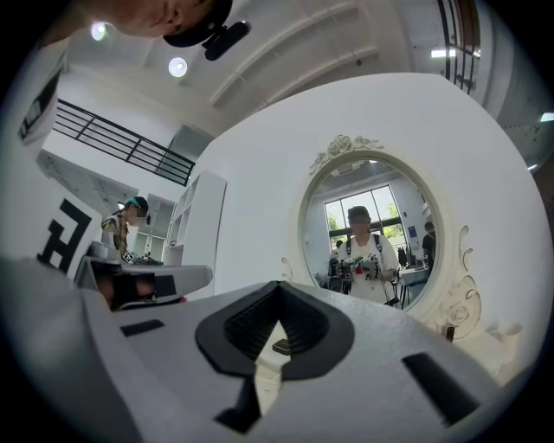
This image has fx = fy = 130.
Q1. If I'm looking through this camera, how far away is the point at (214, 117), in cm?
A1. 377.8 centimeters.

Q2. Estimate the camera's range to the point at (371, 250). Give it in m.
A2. 0.342 meters.

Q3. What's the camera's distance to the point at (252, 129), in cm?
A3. 122.8 centimeters.

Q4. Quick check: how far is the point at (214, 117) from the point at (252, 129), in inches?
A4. 166.8 inches.

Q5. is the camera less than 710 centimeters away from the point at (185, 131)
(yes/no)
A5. Yes.

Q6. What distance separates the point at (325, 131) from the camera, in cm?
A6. 58.2 centimeters.

